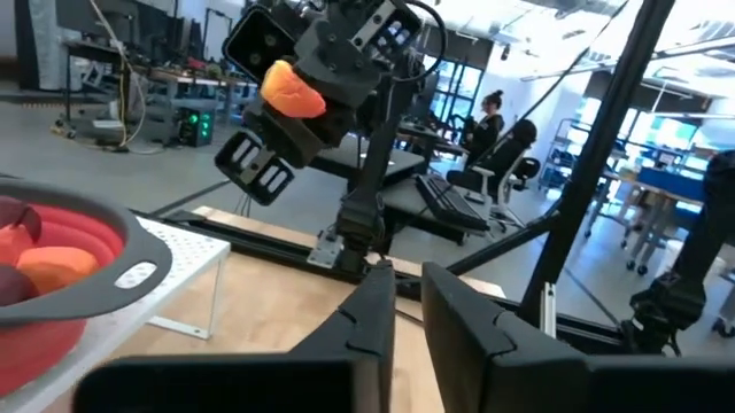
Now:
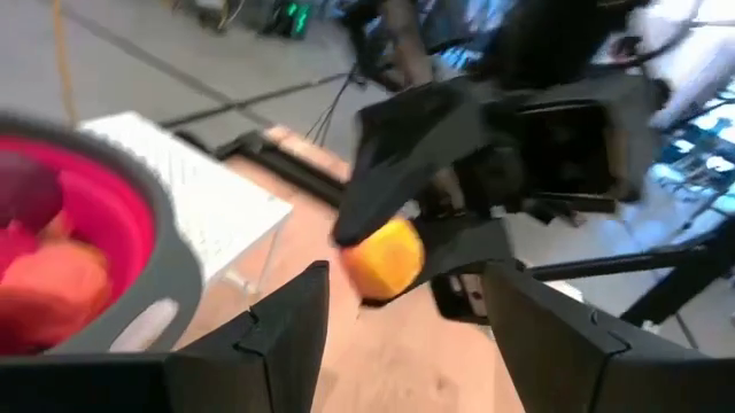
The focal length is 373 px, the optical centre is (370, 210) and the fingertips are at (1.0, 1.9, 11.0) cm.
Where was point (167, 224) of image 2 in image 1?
[135, 228]
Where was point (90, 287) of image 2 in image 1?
[87, 263]
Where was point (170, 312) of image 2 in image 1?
[150, 269]
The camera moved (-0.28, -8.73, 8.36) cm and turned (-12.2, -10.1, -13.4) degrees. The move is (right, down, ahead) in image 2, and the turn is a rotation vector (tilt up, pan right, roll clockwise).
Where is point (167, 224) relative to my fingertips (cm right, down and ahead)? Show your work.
Same point in image 1: (135, 228)
Lens distortion: small
Corrected for the turn = (135, 228) rotated by (12.2, 10.1, 13.4) degrees = (224, 106)
Disparity in y = 106 − 224 = -118 px
Pixels from centre = 106 − 210 = -104 px
Depth = (focal length × move down − pixels from centre × move ahead) / disparity = (373 × (-8.73) − (-104) × 8.36) / (-118) = (-3256.29 − (-869.44)) / (-118) = -2386.85 / (-118) = 20.2 cm
Right of the camera ≈ -11.1 cm
Down from the camera ≈ 0.8 cm
Offset = (right, down, depth) − fingertips = (-11.1, 0.8, 20.2) − (1.0, 1.9, 11.0) = (-12.1, -1.1, 9.2) cm
Would the fingertips close on that exact spot? no
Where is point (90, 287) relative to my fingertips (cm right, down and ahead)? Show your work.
Same point in image 1: (87, 263)
Lens distortion: small
Corrected for the turn = (87, 263) rotated by (12.2, 10.1, 13.4) degrees = (182, 129)
Disparity in y = 129 − 287 = -158 px
Pixels from centre = 129 − 210 = -81 px
Depth = (focal length × move down − pixels from centre × move ahead) / disparity = (373 × (-8.73) − (-81) × 8.36) / (-158) = (-3256.29 − (-677.16)) / (-158) = -2579.13 / (-158) = 16.3 cm
Right of the camera ≈ -12.4 cm
Down from the camera ≈ 3.4 cm
Offset = (right, down, depth) − fingertips = (-12.4, 3.4, 16.3) − (1.0, 1.9, 11.0) = (-13.4, 1.5, 5.3) cm
Would the fingertips close on that exact spot? no
